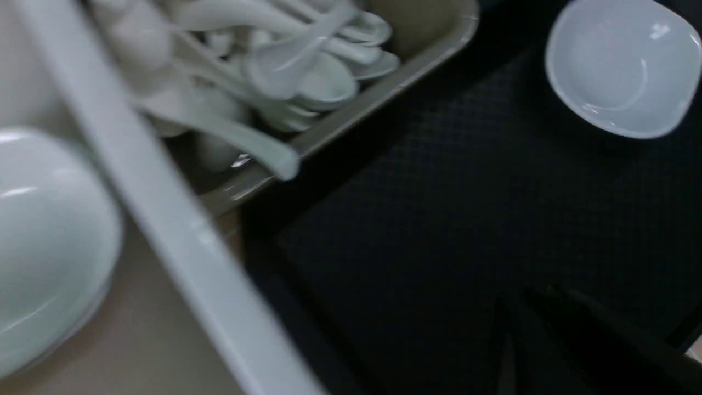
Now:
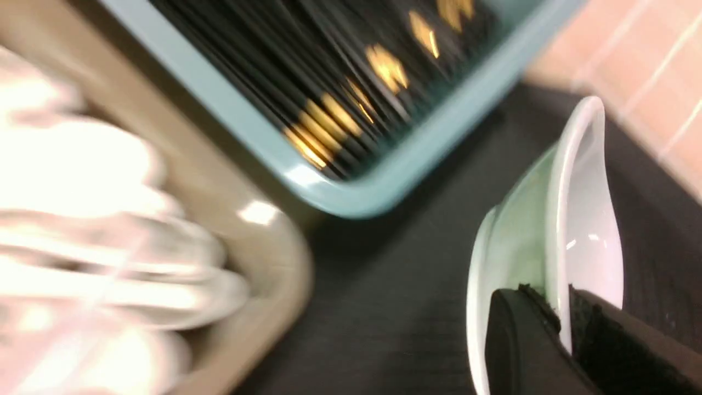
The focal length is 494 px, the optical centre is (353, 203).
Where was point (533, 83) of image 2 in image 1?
out of view
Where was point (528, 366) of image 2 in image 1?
on the gripper
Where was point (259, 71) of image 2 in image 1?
out of view
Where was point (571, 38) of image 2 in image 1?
out of view
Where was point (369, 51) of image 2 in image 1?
out of view
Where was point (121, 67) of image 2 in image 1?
out of view
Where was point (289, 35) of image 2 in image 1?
out of view
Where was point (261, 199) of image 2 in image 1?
out of view
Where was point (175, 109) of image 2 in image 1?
out of view
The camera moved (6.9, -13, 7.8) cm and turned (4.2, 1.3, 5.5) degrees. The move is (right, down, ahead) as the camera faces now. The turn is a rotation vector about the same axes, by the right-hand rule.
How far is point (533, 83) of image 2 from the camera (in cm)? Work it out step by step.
In image 1: out of view, so can't triangulate
Depth ≈ 39.2 cm
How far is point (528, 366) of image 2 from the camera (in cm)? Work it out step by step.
In image 1: it moves with the camera, so can't triangulate
Depth ≈ 8.6 cm
